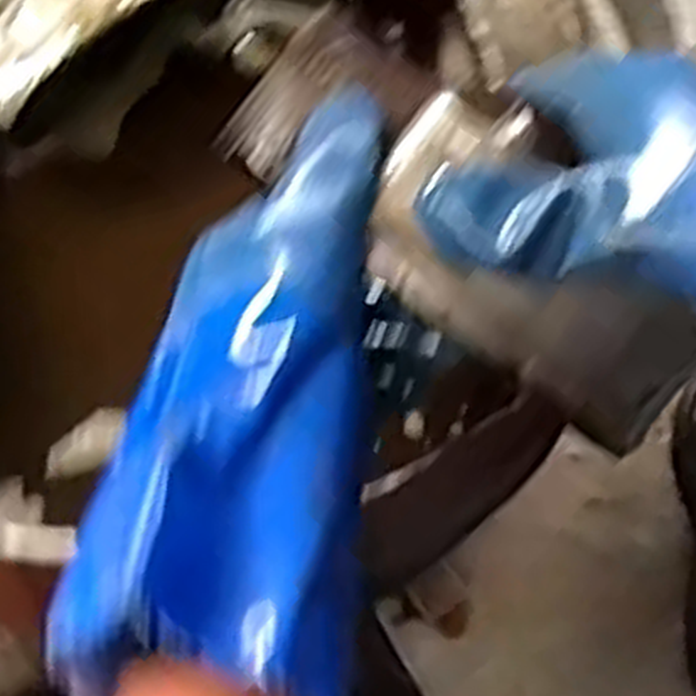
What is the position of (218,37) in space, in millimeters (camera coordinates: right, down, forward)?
(-79, -189, 702)

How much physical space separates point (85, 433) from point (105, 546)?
0.292 meters

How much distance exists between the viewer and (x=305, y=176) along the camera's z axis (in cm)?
37.5

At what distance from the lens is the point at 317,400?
1.124ft

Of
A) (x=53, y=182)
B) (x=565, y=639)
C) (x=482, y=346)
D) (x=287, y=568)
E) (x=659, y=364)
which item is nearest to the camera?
(x=287, y=568)

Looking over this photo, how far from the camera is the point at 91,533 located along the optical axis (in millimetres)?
303

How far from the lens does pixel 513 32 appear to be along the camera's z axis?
25.11 inches

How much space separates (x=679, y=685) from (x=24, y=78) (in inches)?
25.03

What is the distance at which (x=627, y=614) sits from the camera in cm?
89.6

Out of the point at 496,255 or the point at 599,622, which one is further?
the point at 599,622

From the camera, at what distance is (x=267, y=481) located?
0.325m

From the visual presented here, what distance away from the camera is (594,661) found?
87.6 centimetres

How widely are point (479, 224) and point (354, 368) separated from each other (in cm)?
6.2

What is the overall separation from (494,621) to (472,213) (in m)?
0.563

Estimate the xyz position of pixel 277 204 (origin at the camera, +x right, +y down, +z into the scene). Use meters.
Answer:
(-0.023, -0.046, 0.375)

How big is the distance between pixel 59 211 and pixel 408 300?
349 millimetres

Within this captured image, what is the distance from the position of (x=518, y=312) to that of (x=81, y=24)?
1.141ft

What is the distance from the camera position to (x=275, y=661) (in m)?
0.302

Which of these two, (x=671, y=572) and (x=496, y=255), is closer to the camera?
(x=496, y=255)

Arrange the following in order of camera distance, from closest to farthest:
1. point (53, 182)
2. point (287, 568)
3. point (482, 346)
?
point (287, 568)
point (482, 346)
point (53, 182)

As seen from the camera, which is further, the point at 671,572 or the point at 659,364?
the point at 671,572

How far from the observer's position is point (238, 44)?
0.704 m

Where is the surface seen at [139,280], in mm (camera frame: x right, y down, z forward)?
(-126, -41, 698)
